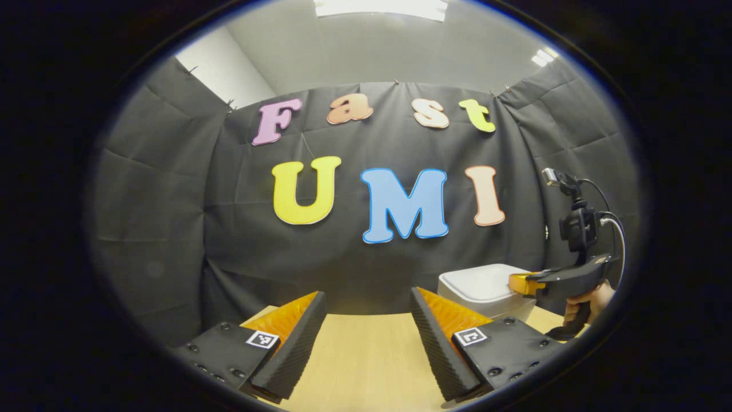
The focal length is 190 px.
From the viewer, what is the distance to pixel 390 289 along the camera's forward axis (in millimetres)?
742

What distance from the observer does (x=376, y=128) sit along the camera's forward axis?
869 mm

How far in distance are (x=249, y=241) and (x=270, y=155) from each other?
52.7cm

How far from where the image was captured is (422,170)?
2.697 ft

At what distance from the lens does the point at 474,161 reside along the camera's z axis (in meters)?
0.837

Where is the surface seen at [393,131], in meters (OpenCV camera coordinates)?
(0.148, -0.454, 0.863)

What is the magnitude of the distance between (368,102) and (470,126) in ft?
2.101

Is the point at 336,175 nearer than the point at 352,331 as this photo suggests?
No

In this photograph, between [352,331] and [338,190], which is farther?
[338,190]

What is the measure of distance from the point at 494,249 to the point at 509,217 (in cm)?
23.2

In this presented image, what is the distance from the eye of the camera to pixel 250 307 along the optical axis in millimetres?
741

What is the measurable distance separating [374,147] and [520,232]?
953mm

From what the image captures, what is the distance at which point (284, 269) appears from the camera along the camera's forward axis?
758 millimetres

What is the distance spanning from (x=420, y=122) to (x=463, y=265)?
2.865 ft

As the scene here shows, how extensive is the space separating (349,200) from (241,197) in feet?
1.944

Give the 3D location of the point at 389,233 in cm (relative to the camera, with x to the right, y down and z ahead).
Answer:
(10.4, 11.4, 76.2)

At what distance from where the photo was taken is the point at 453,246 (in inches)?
29.92

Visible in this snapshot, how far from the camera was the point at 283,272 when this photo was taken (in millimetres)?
756

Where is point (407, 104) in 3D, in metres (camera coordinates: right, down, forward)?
(0.252, -0.698, 0.892)

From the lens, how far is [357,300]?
2.424 feet
